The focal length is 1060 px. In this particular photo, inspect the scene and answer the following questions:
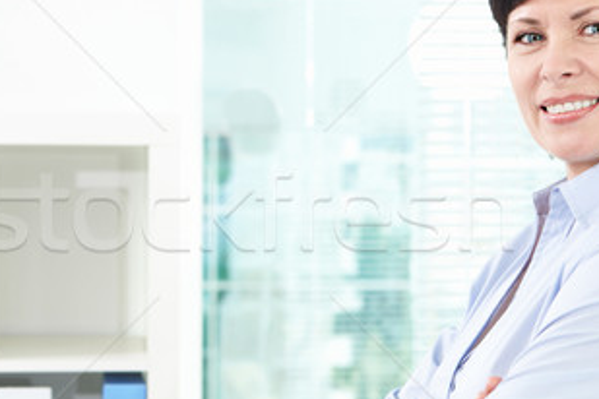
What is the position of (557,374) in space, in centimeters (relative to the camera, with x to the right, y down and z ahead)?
(24, 16, 101)

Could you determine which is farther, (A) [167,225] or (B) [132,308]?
(B) [132,308]

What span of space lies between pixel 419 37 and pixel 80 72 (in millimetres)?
694

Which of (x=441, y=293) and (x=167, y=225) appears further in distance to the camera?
(x=441, y=293)

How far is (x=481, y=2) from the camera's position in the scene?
2.19m

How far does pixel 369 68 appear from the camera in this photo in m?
2.20

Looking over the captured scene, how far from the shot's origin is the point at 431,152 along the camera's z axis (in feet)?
7.24

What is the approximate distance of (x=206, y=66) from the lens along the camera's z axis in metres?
2.18

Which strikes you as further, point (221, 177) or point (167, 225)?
point (221, 177)

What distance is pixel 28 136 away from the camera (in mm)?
1685

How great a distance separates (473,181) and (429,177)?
0.09 meters

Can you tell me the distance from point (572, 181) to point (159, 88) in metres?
1.08

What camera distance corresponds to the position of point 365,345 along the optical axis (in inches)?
87.2

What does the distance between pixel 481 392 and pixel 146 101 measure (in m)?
1.14

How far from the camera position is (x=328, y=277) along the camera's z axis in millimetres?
2194

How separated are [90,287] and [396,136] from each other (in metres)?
0.69

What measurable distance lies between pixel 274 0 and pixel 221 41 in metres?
0.14

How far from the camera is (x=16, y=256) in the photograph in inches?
80.7

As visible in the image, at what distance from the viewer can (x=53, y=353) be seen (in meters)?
1.79

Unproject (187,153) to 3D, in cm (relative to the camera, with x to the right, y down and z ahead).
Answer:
(-23, -9, 214)

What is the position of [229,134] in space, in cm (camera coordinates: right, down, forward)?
(-14, -13, 217)
